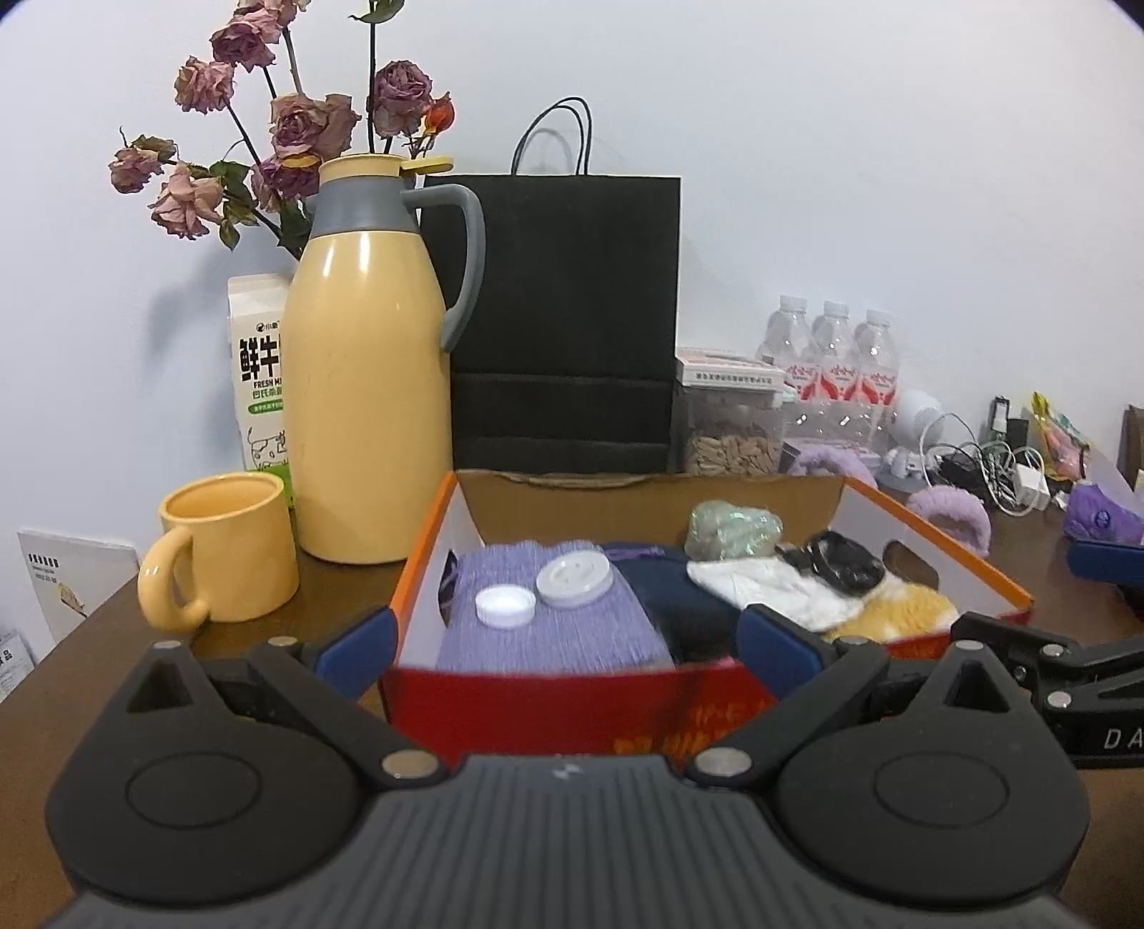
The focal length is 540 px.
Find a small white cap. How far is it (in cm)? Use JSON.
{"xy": [502, 604], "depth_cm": 25.4}
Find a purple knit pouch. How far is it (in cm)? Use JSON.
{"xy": [601, 637], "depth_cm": 23.0}
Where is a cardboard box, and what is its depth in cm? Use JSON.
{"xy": [677, 711], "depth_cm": 18.5}
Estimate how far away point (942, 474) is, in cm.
61.0
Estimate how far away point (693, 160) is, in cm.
53.2
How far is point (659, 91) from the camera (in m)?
0.502
